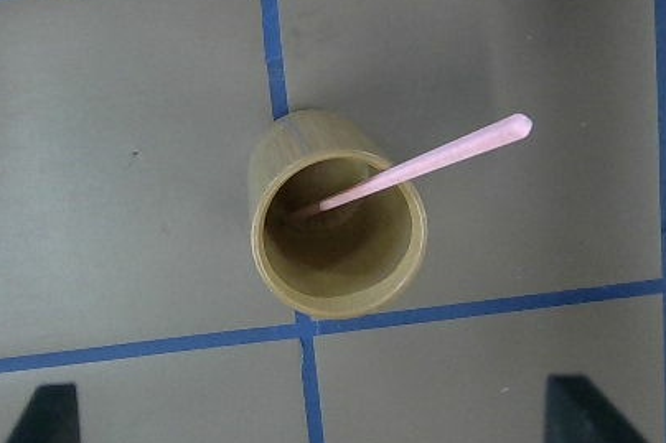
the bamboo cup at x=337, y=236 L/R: right
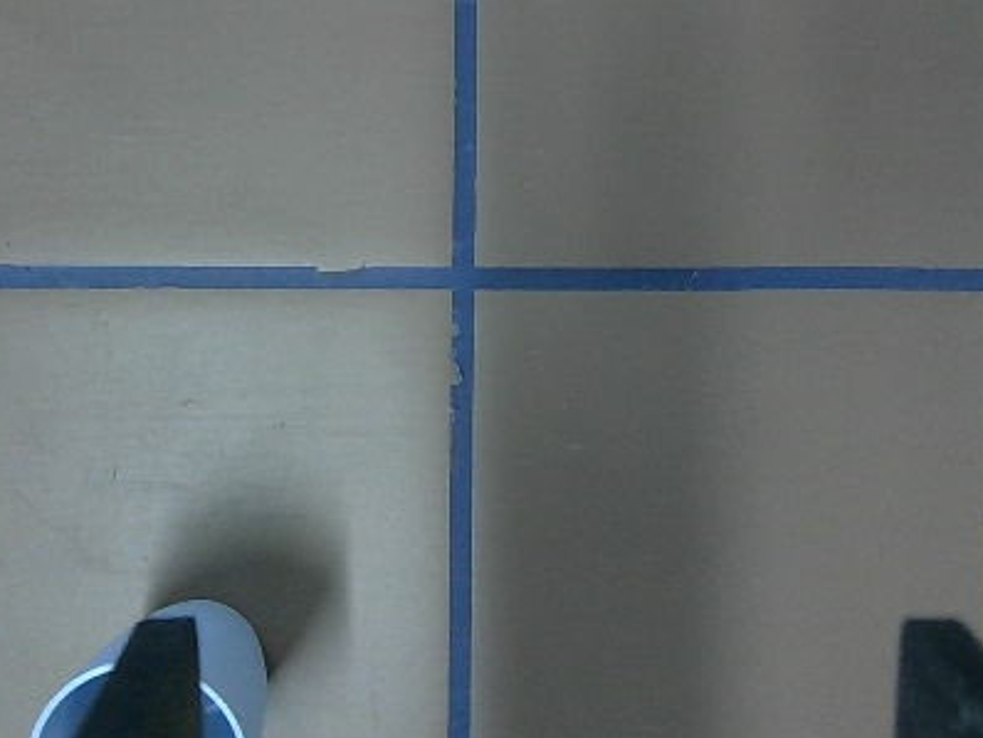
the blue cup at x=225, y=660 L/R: left
